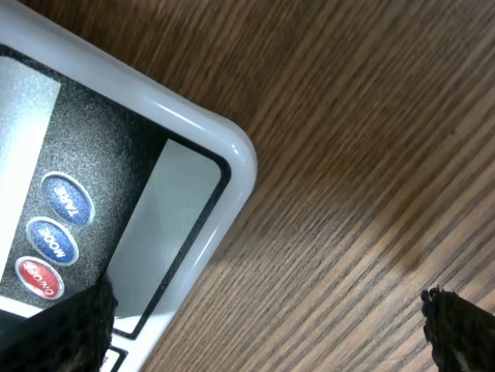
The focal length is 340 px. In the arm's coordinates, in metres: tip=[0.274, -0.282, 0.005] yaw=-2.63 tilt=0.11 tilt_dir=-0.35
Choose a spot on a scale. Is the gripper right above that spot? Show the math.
Scale: pixel (100, 173)
Where the gripper would land: (278, 272)
Offset right in the picture ≈ -0.041 m
Offset up in the picture ≈ 0.039 m
Picture right, in the arm's axes = (cos(yaw), sin(yaw)) = (cos(-2.63), sin(-2.63)) = (-0.872, -0.490)
Picture up, in the arm's axes = (-sin(yaw), cos(yaw)) = (0.490, -0.872)
Move = offset right · picture right + offset up · picture up = -0.041 · (-0.872, -0.490) + 0.039 · (0.490, -0.872) = (0.055, -0.014) m
Goal = tip + move = (0.274, -0.282) + (0.055, -0.014) = (0.329, -0.296) m
Length of the move = √(0.055² + (-0.014)²) = 0.057 m
Lined up (within 0.02 m)? 0.057 ≥ 0.02, so no
